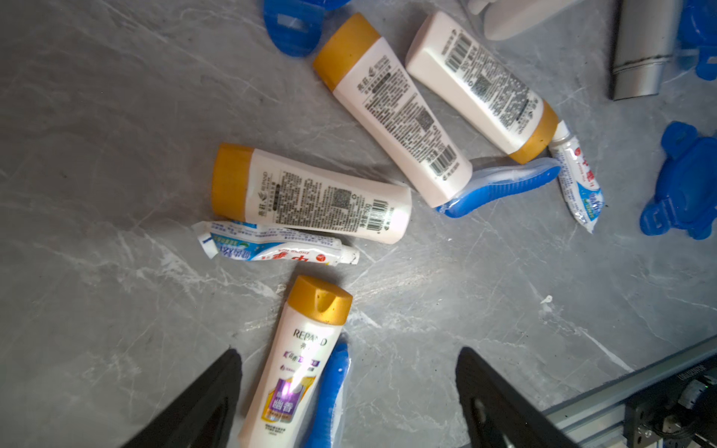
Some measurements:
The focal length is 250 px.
Query: Check whether the end effector's approach axis comes within 3 cm of the toothpaste tube at (245, 241).
1. Yes
2. No
Result: 2.
Query: Which way in the onboard image, up or down, gets the tool pointing at the white bottle at (357, 64)?
1. up
2. down
Result: 1.
Query: Would the hand remain short of the toothpaste tube at (245, 241) following a 4.5 cm forward move along its axis?
1. No
2. Yes
Result: 2.
Query: How far forward of the tool tip is the white bottle at (357, 64), along the tool axis?
1. 10 cm
2. 21 cm
Result: 1.
